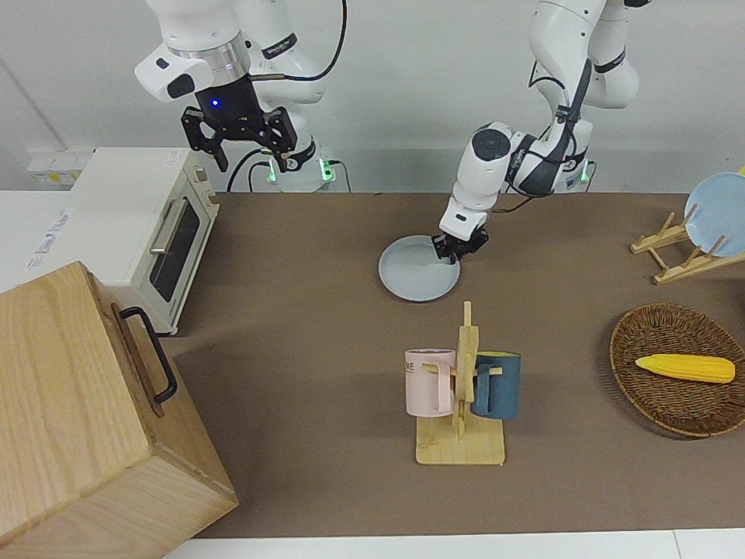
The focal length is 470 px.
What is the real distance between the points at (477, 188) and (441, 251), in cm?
21.8
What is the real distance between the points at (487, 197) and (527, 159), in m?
0.102
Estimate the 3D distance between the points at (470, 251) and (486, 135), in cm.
31.0
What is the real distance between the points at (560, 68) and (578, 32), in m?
0.063
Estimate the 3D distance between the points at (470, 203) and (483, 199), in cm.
2.6
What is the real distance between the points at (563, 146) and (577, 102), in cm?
7.8
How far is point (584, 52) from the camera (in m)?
0.840
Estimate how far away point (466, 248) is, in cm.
106.3
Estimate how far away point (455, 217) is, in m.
0.921
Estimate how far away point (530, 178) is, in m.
0.897
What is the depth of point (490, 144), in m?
0.833
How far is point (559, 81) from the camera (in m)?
0.856
